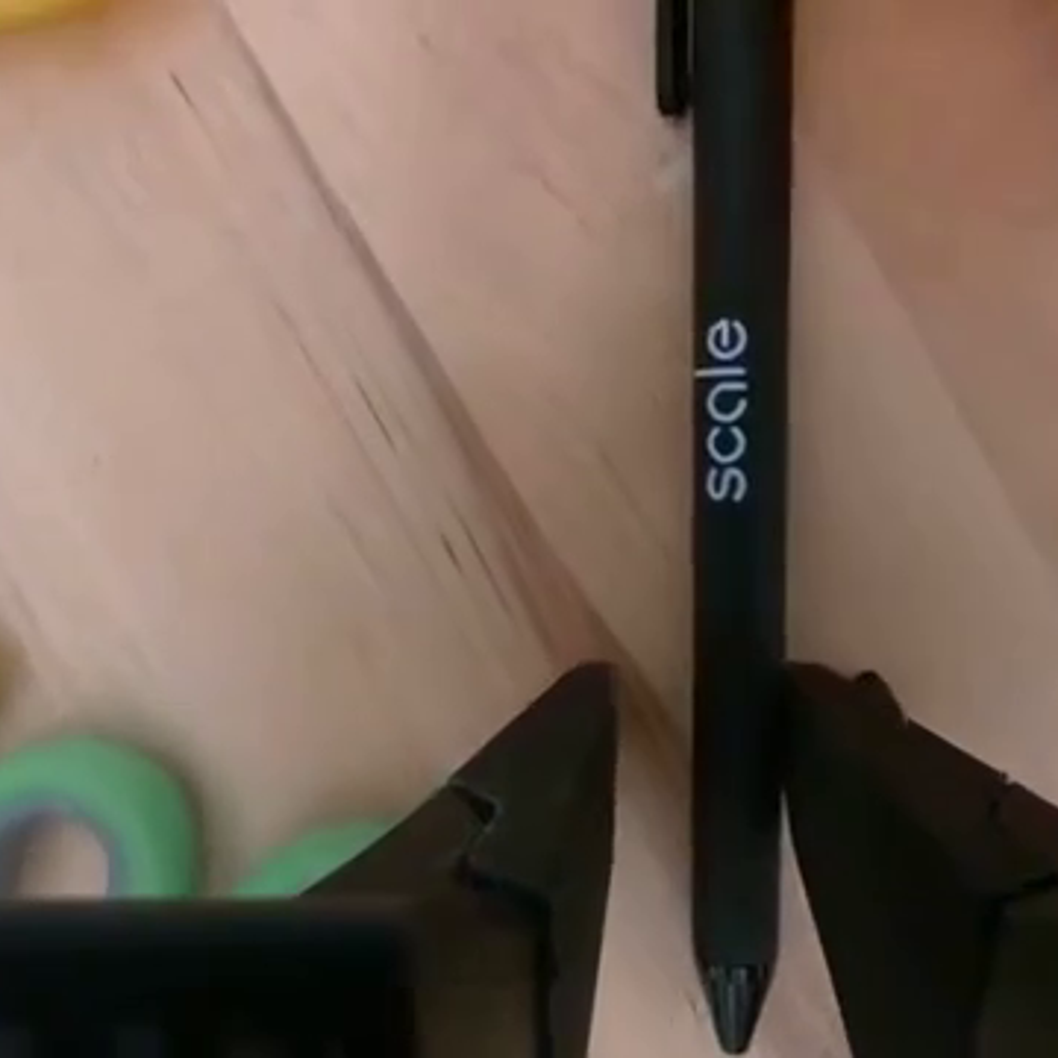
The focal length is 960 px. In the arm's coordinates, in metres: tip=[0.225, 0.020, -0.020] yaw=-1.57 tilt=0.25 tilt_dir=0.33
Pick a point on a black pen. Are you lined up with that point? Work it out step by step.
Black pen: pixel (739, 562)
Spot straight below the gripper: (711, 699)
Offset right in the image ≈ 0.002 m
Offset up in the image ≈ 0.018 m
Image right, in the arm's axes = (cos(yaw), sin(yaw)) = (cos(-1.57), sin(-1.57)) = (0.001, -1.000)
Image up, in the arm's axes = (-sin(yaw), cos(yaw)) = (1.000, 0.001)
Move = offset right × image right + offset up × image up = 0.002 × (0.001, -1.000) + 0.018 × (1.000, 0.001) = (0.018, -0.002) m
Target = tip + move = (0.225, 0.020) + (0.018, -0.002) = (0.243, 0.018) m
Length of the move = √(0.018² + (-0.002)²) = 0.018 m
Lined up (within 0.02 m)? 0.018 < 0.02, so yes
